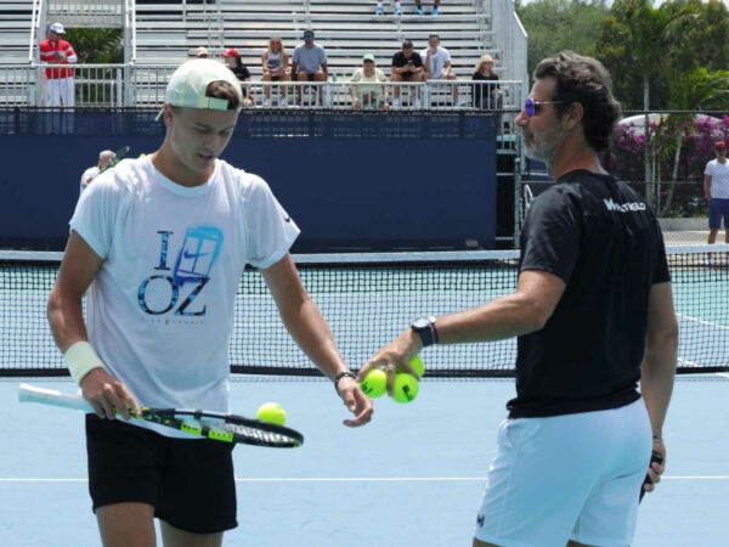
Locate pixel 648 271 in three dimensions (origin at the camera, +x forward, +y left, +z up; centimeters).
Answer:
(365, -77, 0)

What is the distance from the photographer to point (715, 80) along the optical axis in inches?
1277

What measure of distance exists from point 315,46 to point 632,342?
63.9ft

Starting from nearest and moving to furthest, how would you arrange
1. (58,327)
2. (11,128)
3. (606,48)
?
1. (58,327)
2. (11,128)
3. (606,48)

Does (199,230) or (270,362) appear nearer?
(199,230)

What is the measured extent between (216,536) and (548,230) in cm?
137

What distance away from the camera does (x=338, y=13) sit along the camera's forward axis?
27.6 m

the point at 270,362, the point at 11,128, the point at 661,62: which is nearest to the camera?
the point at 270,362

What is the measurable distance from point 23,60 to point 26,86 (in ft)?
13.4

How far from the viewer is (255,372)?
10594 mm

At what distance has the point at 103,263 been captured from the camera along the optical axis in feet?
12.4

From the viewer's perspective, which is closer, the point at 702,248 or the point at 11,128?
the point at 702,248

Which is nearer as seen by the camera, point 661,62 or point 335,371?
point 335,371

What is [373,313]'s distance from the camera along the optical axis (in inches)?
586

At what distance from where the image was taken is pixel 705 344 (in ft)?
42.8

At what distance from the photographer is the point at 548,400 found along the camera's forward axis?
3549 mm

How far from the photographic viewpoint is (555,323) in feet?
11.5

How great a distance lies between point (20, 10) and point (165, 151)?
25135mm

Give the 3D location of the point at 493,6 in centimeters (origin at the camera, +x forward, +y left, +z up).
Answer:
(2694, -259, 534)

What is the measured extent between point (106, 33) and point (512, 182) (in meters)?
25.3

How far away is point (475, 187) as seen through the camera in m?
20.9

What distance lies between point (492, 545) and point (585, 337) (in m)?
0.61

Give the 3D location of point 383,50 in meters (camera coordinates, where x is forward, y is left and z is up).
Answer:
(26.69, -0.37, 4.42)
